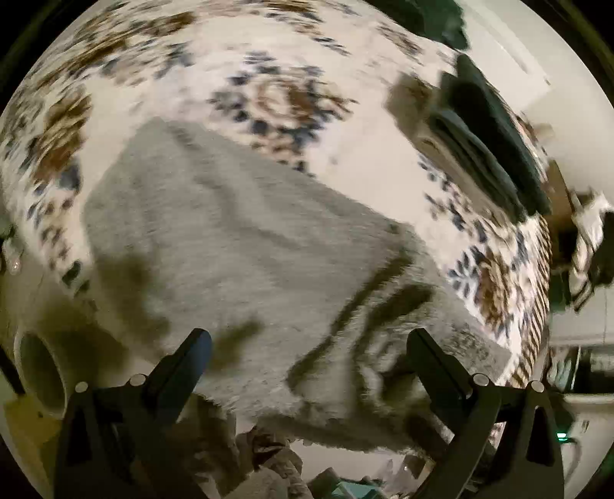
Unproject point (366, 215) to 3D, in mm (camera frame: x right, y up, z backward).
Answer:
(71, 55, -281)

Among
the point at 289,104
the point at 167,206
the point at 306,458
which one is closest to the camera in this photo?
the point at 167,206

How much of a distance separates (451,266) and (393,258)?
12.9 cm

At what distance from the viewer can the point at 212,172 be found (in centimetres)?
25.6

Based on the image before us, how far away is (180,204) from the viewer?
0.780 feet

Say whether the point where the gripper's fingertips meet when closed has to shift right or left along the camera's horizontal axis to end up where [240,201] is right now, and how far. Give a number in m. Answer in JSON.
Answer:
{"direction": "left", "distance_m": 0.079}

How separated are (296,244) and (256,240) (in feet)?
0.15

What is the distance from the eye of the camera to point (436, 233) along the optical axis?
1.030ft

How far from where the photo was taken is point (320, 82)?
33.5 cm

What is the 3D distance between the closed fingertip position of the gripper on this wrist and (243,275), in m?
0.13

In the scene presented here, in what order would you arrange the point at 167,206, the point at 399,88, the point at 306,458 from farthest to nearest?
the point at 306,458, the point at 399,88, the point at 167,206

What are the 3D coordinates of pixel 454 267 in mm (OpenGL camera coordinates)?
(230, -12, -320)

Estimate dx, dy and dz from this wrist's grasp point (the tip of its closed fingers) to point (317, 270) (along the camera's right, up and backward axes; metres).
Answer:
(0.010, 0.023, -0.130)

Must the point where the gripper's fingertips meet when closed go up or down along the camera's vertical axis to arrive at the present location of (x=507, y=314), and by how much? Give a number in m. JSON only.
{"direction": "down", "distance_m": 0.081}

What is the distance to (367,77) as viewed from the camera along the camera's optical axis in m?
0.39

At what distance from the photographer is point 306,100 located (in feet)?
1.02

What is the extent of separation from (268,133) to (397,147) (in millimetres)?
200

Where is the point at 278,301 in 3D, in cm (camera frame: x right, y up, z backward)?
(-3.3, -4.4, -24.4)

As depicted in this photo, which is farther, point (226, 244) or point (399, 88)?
point (399, 88)

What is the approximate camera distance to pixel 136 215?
0.22 meters

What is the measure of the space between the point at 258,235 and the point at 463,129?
35.6 cm

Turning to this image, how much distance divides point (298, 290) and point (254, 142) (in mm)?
200

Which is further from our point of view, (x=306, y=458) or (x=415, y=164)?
(x=306, y=458)

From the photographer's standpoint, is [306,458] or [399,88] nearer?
[399,88]

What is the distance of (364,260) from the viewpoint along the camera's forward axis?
0.27 meters

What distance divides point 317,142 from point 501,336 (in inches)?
19.79

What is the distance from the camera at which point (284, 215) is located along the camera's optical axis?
0.26 m
